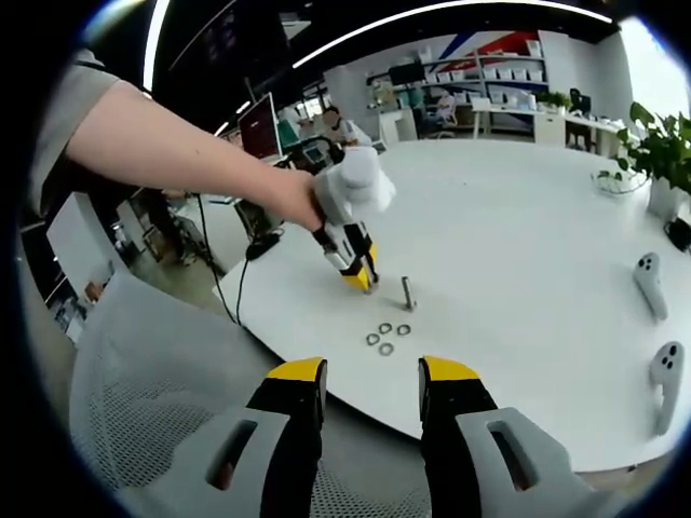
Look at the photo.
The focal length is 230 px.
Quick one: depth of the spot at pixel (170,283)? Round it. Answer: That's 2.65 m.
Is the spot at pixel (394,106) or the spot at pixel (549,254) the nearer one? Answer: That's the spot at pixel (549,254).
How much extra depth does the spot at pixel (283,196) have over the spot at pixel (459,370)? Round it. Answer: Looks like 0.15 m.
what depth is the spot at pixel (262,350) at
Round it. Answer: About 0.34 m.
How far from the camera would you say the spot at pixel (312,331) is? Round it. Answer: Close to 0.33 m.
